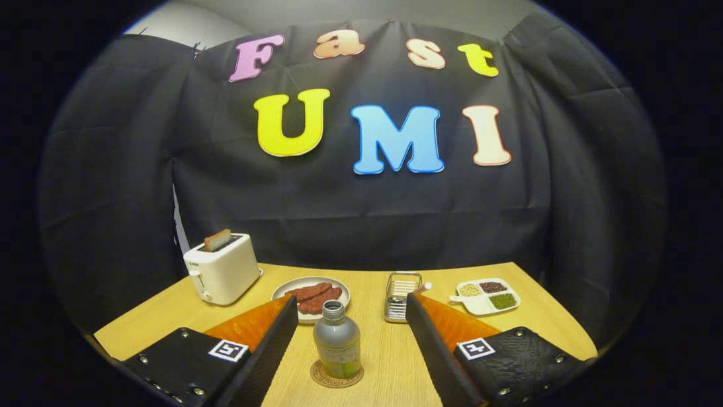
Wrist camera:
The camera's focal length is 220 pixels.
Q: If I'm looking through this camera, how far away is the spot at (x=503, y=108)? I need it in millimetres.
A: 632 millimetres.
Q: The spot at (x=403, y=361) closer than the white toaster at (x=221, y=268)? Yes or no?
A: Yes.
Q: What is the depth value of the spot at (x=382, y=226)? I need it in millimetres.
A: 722 millimetres.
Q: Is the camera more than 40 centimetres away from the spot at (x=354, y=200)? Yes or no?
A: Yes.
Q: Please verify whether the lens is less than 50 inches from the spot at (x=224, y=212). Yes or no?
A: Yes.
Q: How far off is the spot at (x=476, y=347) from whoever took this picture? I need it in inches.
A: 2.4 inches.
